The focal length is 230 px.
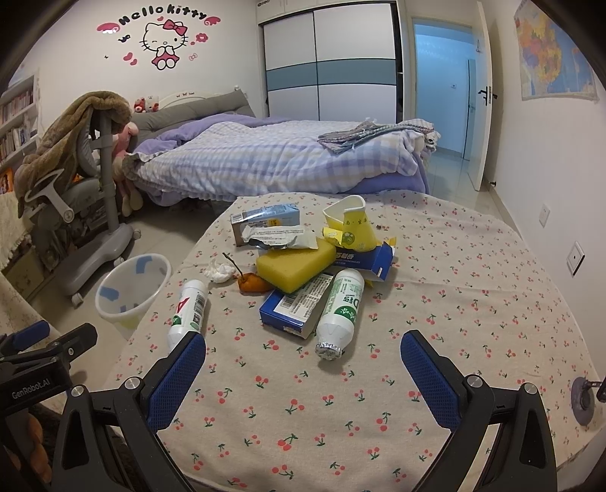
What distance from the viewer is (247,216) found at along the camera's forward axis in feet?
1.239

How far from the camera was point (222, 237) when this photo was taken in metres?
0.442

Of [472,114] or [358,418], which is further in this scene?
[472,114]

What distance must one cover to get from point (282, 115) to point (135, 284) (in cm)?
278.2

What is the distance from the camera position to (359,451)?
14.7 cm

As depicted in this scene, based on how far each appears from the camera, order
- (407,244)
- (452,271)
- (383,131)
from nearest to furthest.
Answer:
1. (452,271)
2. (407,244)
3. (383,131)

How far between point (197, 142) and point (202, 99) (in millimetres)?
1050

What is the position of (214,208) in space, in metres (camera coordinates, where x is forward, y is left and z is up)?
(1.154, 0.485, 0.311)

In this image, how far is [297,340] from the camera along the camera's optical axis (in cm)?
24.6

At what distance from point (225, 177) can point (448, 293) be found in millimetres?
759

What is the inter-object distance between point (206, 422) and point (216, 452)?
0.032 m

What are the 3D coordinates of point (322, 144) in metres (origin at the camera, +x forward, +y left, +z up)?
(0.588, -0.049, 0.343)

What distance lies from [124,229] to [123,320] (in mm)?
1060

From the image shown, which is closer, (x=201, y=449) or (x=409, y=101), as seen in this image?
(x=201, y=449)

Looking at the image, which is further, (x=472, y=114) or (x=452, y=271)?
(x=472, y=114)

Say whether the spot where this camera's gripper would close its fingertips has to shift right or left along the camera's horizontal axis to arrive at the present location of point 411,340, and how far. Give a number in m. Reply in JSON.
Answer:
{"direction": "right", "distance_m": 0.047}

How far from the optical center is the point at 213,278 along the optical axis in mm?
314

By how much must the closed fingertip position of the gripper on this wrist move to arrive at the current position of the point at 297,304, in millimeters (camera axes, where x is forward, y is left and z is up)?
(127, 9, -5)

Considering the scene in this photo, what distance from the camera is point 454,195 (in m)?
1.511

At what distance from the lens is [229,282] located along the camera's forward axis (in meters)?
0.327

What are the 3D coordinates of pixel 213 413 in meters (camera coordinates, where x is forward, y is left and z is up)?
(0.176, 0.086, -0.139)

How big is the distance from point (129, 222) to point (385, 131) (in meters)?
1.725

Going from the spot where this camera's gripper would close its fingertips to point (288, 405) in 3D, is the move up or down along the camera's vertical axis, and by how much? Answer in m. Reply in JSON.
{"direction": "down", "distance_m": 0.090}

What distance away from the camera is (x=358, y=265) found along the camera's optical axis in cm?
28.9

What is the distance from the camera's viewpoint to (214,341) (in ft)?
0.802

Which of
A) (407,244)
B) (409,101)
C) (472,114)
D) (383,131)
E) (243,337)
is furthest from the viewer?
(472,114)

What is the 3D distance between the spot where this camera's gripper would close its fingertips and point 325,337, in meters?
0.093
